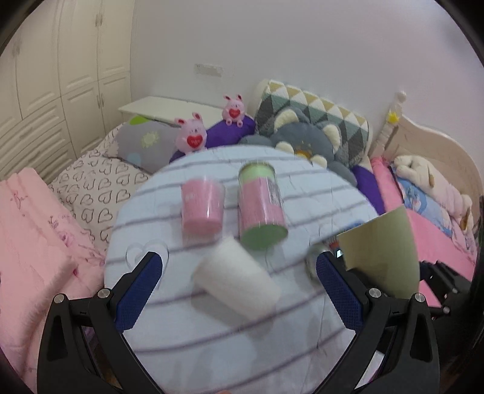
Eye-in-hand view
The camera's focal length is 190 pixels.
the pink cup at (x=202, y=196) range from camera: 25.0 centimetres.
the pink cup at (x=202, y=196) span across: 5.8 centimetres.
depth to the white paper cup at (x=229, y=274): 17.4 centimetres.
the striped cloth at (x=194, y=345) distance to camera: 15.9 centimetres.
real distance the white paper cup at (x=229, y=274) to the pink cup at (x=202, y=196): 11.6 centimetres.
